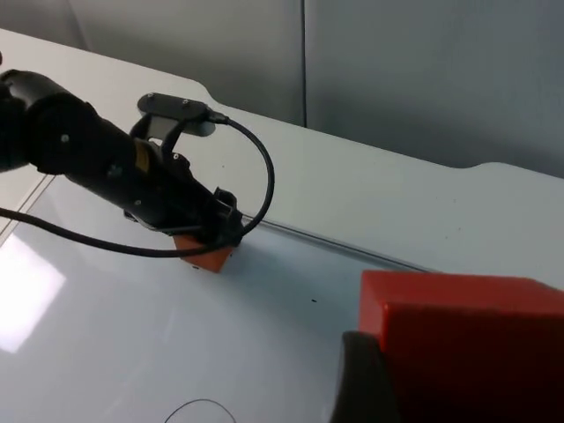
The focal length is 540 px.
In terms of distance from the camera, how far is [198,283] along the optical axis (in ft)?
1.929

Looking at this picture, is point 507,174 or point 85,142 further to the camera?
point 507,174

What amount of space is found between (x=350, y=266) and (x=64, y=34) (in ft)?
2.093

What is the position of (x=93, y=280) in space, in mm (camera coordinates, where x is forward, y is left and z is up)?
(597, 207, -59)

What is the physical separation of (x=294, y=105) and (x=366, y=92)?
0.384ft

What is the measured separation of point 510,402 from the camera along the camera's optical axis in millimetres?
105

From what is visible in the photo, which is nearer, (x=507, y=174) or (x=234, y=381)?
(x=234, y=381)

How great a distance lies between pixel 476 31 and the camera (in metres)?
0.579

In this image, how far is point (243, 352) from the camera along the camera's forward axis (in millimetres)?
541

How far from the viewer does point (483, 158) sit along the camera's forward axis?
2.367 ft

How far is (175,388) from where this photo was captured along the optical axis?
0.524 meters

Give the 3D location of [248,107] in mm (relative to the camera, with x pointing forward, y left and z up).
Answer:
(833, 50, 185)

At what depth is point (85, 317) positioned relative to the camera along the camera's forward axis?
57.2 centimetres

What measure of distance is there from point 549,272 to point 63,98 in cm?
50.8

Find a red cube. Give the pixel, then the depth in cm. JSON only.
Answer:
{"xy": [463, 345], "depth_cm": 10.4}

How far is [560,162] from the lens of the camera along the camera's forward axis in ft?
2.225

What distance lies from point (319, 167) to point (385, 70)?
5.64 inches

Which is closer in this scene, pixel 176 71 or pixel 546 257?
pixel 546 257
